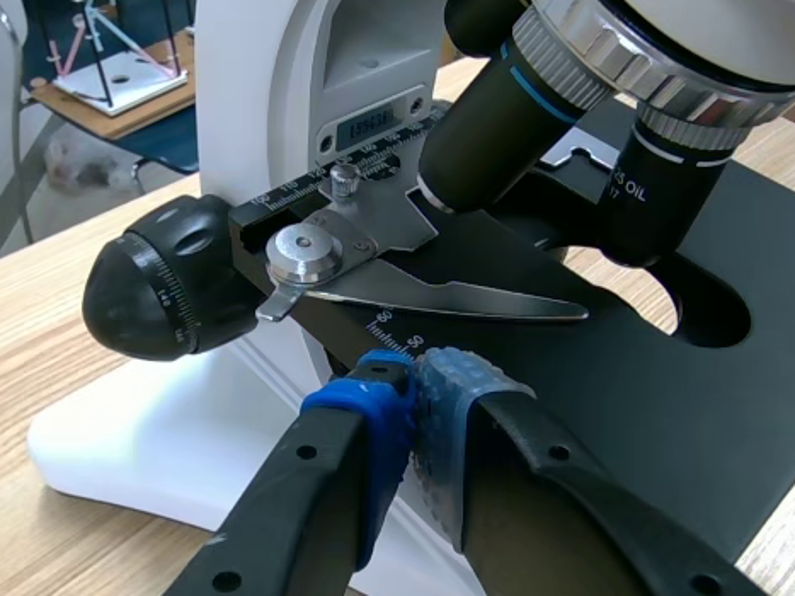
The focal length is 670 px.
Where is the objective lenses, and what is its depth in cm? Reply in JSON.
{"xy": [521, 104], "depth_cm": 13.1}
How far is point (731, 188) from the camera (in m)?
0.190
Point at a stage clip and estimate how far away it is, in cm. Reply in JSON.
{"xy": [440, 292], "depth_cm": 15.8}
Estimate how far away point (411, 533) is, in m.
0.252
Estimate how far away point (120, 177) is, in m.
1.617
